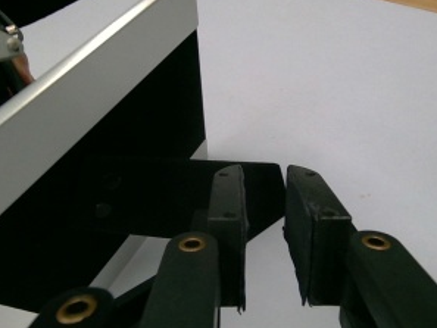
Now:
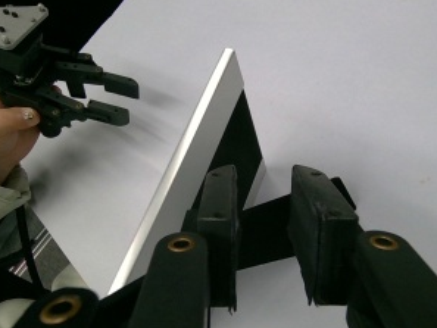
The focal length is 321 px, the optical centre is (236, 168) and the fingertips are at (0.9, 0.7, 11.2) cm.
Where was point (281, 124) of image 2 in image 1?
[234, 118]
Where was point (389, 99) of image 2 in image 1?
[344, 115]
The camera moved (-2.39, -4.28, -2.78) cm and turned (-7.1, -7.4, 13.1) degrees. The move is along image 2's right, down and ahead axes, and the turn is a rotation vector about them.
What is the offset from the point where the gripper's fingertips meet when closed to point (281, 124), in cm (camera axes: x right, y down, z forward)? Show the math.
Same point in image 1: (234, 118)
Lens distortion: small
Corrected for the turn = (234, 118) rotated by (7.1, 7.4, -13.1) degrees = (260, 73)
Disparity in y = 73 - 124 = -51 px
Pixels from centre = 73 - 168 = -95 px
Depth = (focal length * move down - pixels from centre * move ahead) / disparity = (321 * (-4.28) - (-95) * (-2.78)) / (-51) = (-1373.88 - 264.1) / (-51) = -1637.98 / (-51) = 32.1 cm
Right of the camera = (x - centre x) * depth / focal length = (281 - 236) * 32.1 / 321 = 4.5 cm
Down from the camera = (y - centre y) * depth / focal length = (124 - 168) * 32.1 / 321 = -4.4 cm
From the fingertips = (right, down, depth) - fingertips = (4.5, -4.4, 32.1) - (0.9, 0.7, 11.2) = (3.6, -5.1, 20.9) cm
Between the fingers? no
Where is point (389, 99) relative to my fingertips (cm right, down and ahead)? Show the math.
Same point in image 1: (344, 115)
Lens distortion: small
Corrected for the turn = (344, 115) rotated by (7.1, 7.4, -13.1) degrees = (376, 39)
Disparity in y = 39 - 99 = -60 px
Pixels from centre = 39 - 168 = -129 px
Depth = (focal length * move down - pixels from centre * move ahead) / disparity = (321 * (-4.28) - (-129) * (-2.78)) / (-60) = (-1373.88 - 358.62) / (-60) = -1732.5 / (-60) = 28.9 cm
Right of the camera = (x - centre x) * depth / focal length = (389 - 236) * 28.9 / 321 = 13.8 cm
Down from the camera = (y - centre y) * depth / focal length = (99 - 168) * 28.9 / 321 = -6.2 cm
From the fingertips = (right, down, depth) - fingertips = (13.8, -6.2, 28.9) - (0.9, 0.7, 11.2) = (12.9, -6.9, 17.7) cm
Between the fingers? no
